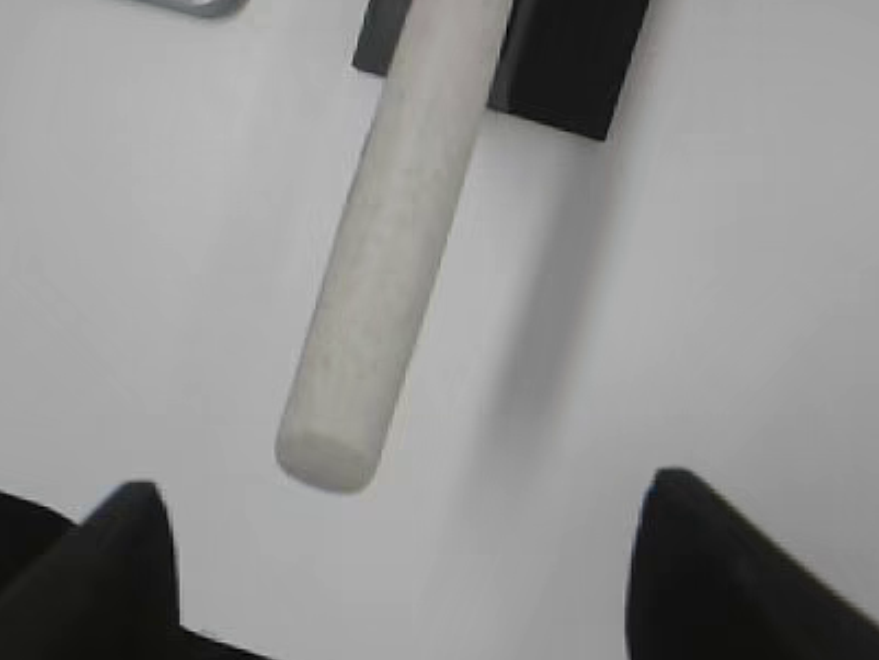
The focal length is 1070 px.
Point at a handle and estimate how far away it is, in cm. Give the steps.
Pixel: (384, 259)
Endpoints: (364, 151), (463, 180)
Size in pixels = sqrt((463 - 364)^2 + (180 - 151)^2) = 103 px
Physical size: about 1.8 cm
Distance = focal length * physical size / size in pixels = 1070 * 1.8 / 103 = 18.7 cm
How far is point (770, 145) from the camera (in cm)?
31.1
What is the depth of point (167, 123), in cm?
32.6
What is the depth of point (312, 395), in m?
0.18
